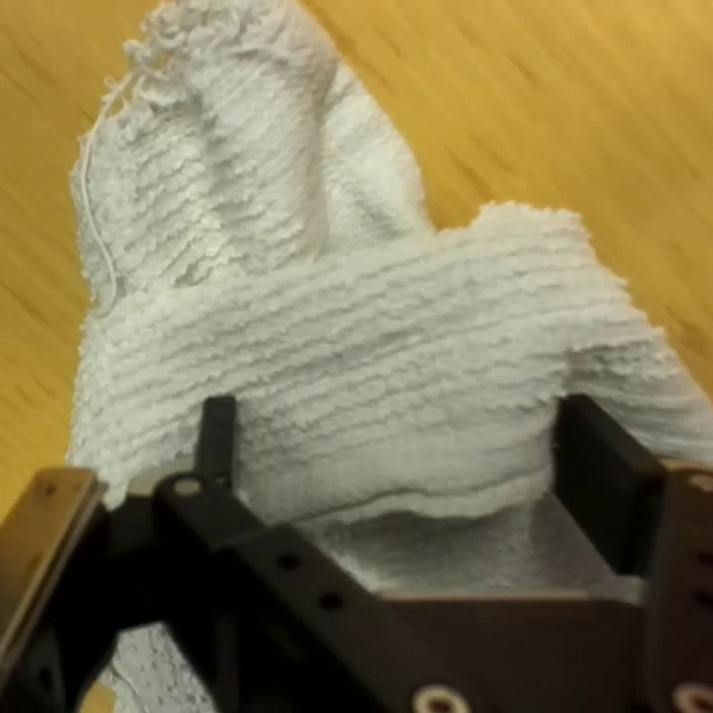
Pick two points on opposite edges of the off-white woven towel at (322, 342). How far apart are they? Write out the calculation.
True size ≈ 14.6 cm
Edges: (80, 160), (579, 536)
Size in pixels = sqrt((579 - 80)^2 + (536 - 160)^2) = 625 px
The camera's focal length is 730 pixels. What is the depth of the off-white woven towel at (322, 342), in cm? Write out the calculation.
Distance = focal length * true size / size in pixels = 730 * 14.6 / 625 = 17.1 cm
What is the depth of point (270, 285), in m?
0.161
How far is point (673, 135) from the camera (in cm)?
17.2
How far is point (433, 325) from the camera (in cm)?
15.5
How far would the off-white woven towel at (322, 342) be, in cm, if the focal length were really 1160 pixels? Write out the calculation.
Distance = focal length * true size / size in pixels = 1160 * 14.6 / 625 = 27.1 cm
